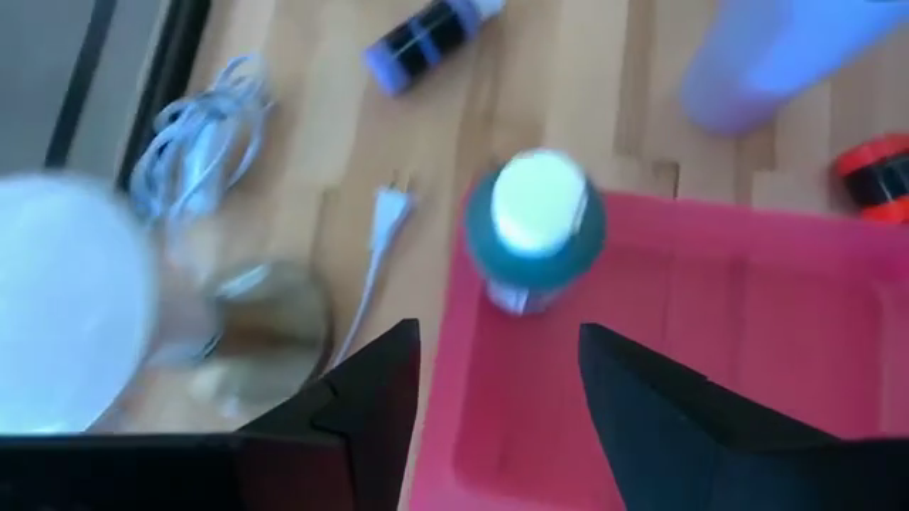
The end effector reaches the white-capped bottle at x=533, y=227 with its fingertips after moving 0.011 m right, 0.019 m up and 0.030 m forward.
The end effector reaches the pink tray at x=739, y=369 with its fingertips after moving 0.153 m right, 0.096 m down and 0.132 m forward.
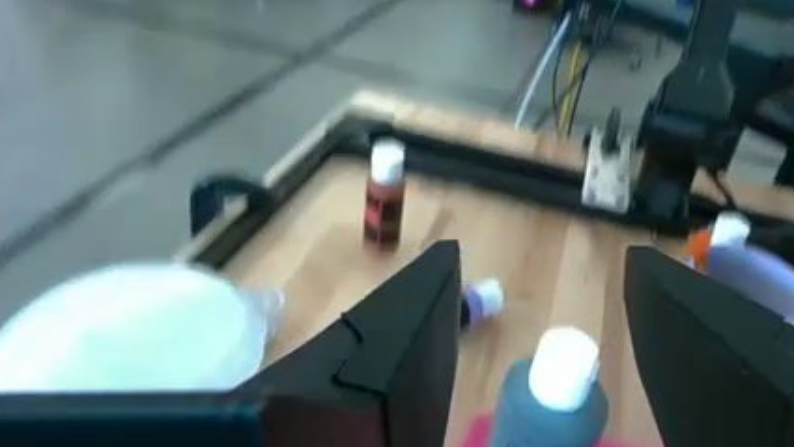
The end effector reaches the dark white-capped bottle at x=557, y=393 with its fingertips after moving 0.018 m right, 0.123 m down and 0.110 m forward.
